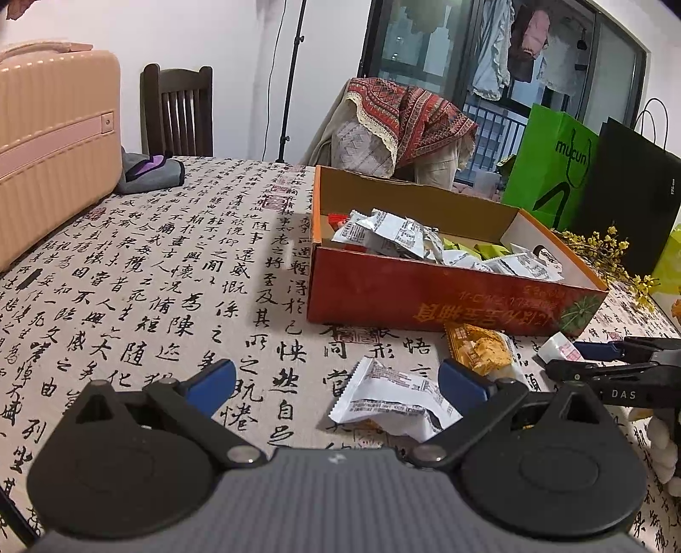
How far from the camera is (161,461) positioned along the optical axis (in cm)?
5.0

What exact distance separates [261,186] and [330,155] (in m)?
0.710

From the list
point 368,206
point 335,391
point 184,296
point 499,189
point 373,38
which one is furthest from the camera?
point 499,189

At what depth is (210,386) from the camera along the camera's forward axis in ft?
0.363

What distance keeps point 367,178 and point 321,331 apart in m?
0.246

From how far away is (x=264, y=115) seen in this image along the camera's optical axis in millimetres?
1559

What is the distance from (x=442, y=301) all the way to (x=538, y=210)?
1.591ft

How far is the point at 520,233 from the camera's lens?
436 millimetres

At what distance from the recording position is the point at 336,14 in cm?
129.1

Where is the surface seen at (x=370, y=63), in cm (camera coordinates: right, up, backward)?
(19.5, 133.2, -158.5)

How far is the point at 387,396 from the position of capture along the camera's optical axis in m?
0.183

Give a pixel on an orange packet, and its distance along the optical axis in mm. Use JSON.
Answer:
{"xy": [479, 350], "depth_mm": 227}

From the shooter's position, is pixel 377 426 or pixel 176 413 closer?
pixel 176 413

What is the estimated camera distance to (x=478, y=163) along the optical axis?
340.0cm

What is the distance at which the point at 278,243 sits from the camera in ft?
1.169

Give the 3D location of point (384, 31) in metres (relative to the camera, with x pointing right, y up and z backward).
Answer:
(0.287, 1.537, -1.479)

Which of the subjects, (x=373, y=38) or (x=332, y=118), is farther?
(x=373, y=38)

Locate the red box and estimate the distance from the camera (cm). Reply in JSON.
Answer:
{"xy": [425, 297], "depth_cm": 24.5}

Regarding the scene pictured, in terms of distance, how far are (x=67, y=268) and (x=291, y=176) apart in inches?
16.81

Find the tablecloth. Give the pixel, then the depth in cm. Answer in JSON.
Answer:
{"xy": [127, 272], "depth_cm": 26.5}
